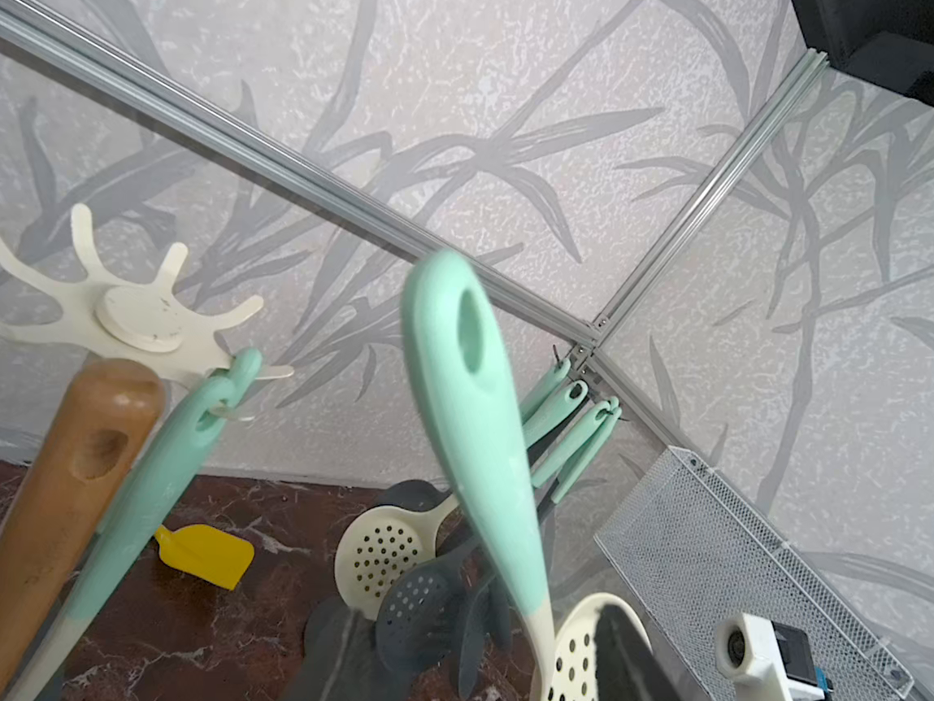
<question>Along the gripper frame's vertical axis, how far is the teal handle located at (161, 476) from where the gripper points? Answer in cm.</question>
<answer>3.5 down</answer>
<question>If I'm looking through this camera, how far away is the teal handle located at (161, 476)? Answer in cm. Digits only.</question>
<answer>17.9</answer>
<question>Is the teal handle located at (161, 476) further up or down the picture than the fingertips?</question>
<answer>up</answer>
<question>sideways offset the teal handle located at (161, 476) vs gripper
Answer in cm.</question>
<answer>10.6 left</answer>
